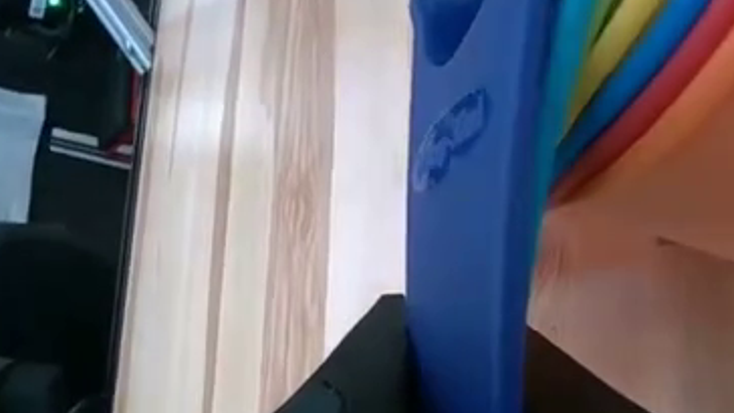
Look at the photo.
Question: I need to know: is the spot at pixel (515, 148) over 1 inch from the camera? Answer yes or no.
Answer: Yes.

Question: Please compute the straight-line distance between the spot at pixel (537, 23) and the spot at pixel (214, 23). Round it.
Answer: 14 inches.

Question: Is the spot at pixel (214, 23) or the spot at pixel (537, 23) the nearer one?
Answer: The spot at pixel (537, 23).

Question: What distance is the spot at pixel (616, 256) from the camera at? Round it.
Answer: 6 inches.

